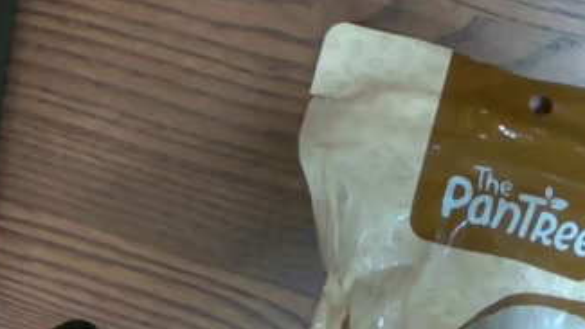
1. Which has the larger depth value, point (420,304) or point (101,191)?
point (101,191)
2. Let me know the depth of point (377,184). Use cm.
18.2
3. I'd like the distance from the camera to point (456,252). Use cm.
17.5
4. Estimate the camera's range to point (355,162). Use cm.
18.6
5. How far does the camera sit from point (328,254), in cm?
19.6
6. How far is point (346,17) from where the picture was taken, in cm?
21.4
